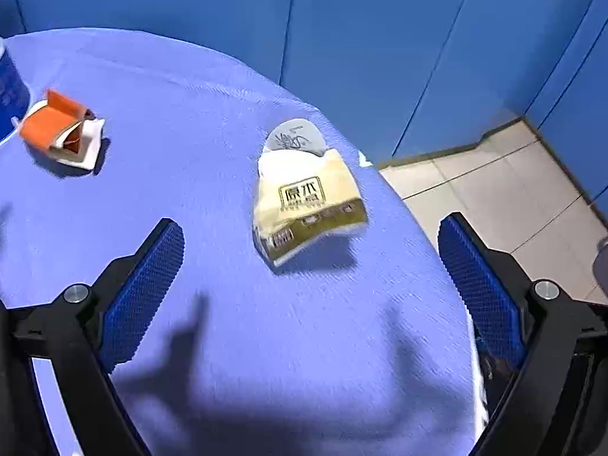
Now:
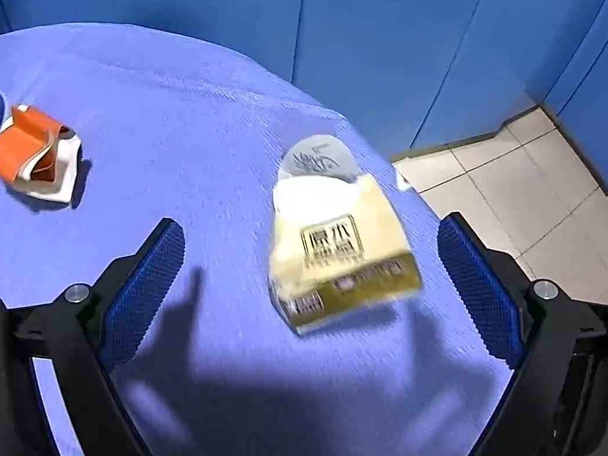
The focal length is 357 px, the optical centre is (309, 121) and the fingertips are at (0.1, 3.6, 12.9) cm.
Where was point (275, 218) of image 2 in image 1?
[259, 181]
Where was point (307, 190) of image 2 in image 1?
[284, 160]
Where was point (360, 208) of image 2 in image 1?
[325, 172]
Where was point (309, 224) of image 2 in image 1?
[285, 184]
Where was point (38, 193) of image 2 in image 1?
[67, 160]
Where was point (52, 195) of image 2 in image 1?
[78, 163]
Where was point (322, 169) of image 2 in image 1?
[297, 146]
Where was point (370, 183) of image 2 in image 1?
[334, 155]
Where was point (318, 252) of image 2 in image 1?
[291, 202]
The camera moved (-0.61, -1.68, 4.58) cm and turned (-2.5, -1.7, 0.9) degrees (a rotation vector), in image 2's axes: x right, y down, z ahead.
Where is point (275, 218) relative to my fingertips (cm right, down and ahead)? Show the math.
Same point in image 1: (259, 181)
Lens distortion: small
Without the rotation = (259, 181) rotated by (2.5, 1.7, -0.9) degrees = (271, 166)
Shift in y = 166 - 218 = -52 px
Pixels from centre = 166 - 121 = 45 px
Depth = (focal length × move down - pixels from centre × move ahead) / shift = (357 × (-1.68) - 45 × 4.58) / (-52) = (-599.76 - 206.1) / (-52) = -805.86 / (-52) = 15.5 cm
Right of the camera = (x - centre x) × depth / focal length = (275 - 309) × 15.5 / 357 = -1.5 cm
Down from the camera = (y - centre y) × depth / focal length = (218 - 121) × 15.5 / 357 = 4.2 cm
From the fingertips = (right, down, depth) - fingertips = (-1.5, 4.2, 15.5) - (0.1, 3.6, 12.9) = (-1.6, 0.6, 2.6) cm
Would the fingertips close on that exact spot? no
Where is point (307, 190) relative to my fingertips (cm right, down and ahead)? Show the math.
Same point in image 1: (284, 160)
Lens distortion: small
Without the rotation = (284, 160) rotated by (2.5, 1.7, -0.9) degrees = (295, 145)
Shift in y = 145 - 190 = -45 px
Pixels from centre = 145 - 121 = 24 px
Depth = (focal length × move down - pixels from centre × move ahead) / shift = (357 × (-1.68) - 24 × 4.58) / (-45) = (-599.76 - 109.92) / (-45) = -709.68 / (-45) = 15.8 cm
Right of the camera = (x - centre x) × depth / focal length = (307 - 309) × 15.8 / 357 = -0.1 cm
Down from the camera = (y - centre y) × depth / focal length = (190 - 121) × 15.8 / 357 = 3.1 cm
From the fingertips = (right, down, depth) - fingertips = (-0.1, 3.1, 15.8) - (0.1, 3.6, 12.9) = (-0.2, -0.5, 2.9) cm
Would the fingertips close on that exact spot? no
